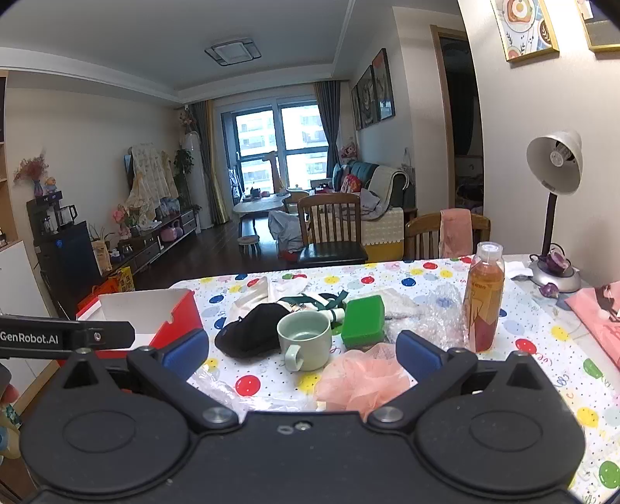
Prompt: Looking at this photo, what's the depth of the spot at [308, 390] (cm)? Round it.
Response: about 41 centimetres

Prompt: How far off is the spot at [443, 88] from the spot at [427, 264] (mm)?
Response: about 1857 millimetres

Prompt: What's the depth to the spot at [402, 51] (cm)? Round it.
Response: about 170 centimetres

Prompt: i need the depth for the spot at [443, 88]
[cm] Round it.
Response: about 177 centimetres

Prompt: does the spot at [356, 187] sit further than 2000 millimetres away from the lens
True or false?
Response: true

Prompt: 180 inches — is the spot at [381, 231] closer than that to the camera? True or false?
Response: true

